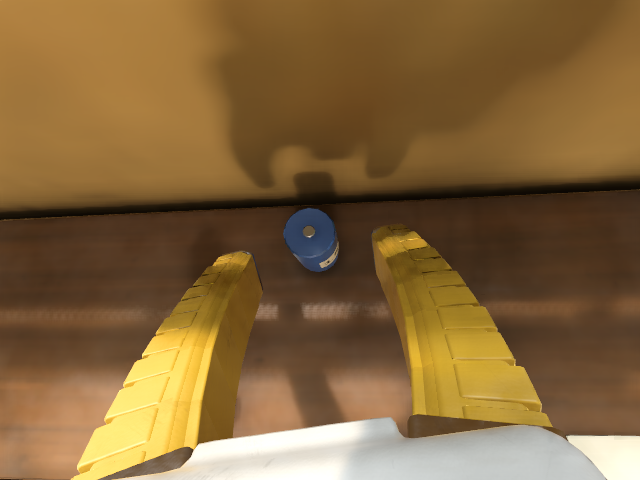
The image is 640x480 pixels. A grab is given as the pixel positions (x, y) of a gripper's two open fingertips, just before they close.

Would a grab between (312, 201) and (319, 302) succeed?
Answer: No

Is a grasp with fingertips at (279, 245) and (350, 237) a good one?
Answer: Yes

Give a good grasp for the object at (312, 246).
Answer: [[265, 230], [366, 256]]

